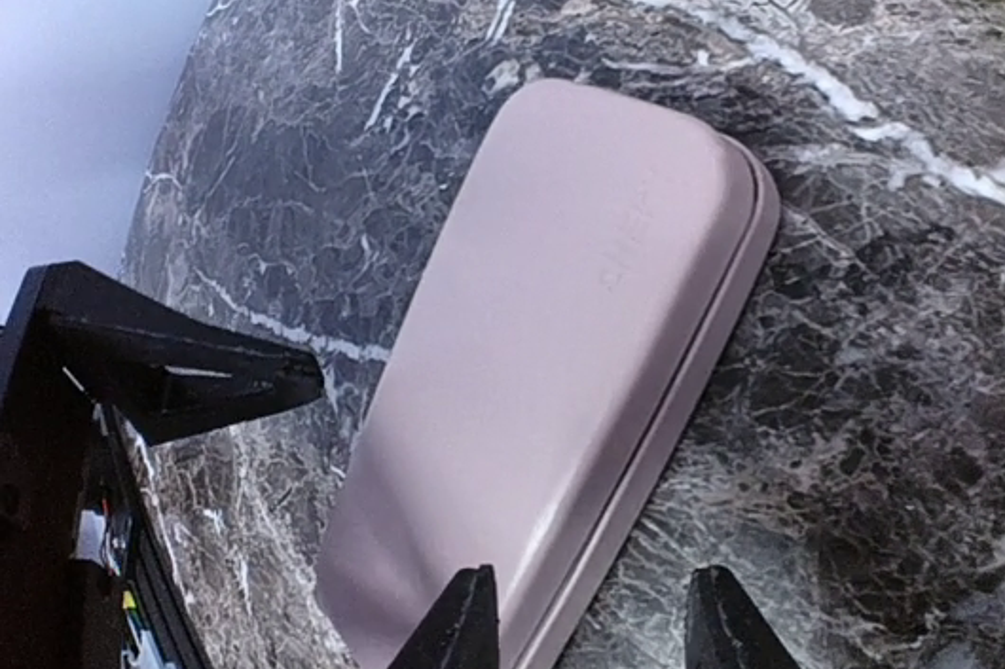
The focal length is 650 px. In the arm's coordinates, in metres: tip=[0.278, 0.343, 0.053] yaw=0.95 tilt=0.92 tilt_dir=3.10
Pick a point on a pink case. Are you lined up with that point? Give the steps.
Pink case: at (603, 241)
Where the gripper would land if lowered straight down: (716, 555)
Error right in the picture ≈ -0.007 m
Error up in the picture ≈ 0.063 m
Picture right, in the arm's axes = (cos(yaw), sin(yaw)) = (cos(0.95), sin(0.95)) = (0.582, 0.813)
Picture up, in the arm's axes = (-sin(yaw), cos(yaw)) = (-0.813, 0.582)
Move = error right × picture right + error up × picture up = -0.007 × (0.582, 0.813) + 0.063 × (-0.813, 0.582) = (-0.055, 0.031) m
New position = tip + move = (0.278, 0.343) + (-0.055, 0.031) = (0.223, 0.374) m
Length of the move = √((-0.055)² + 0.031²) = 0.063 m
Lined up (within 0.02 m)? 0.063 ≥ 0.02, so no
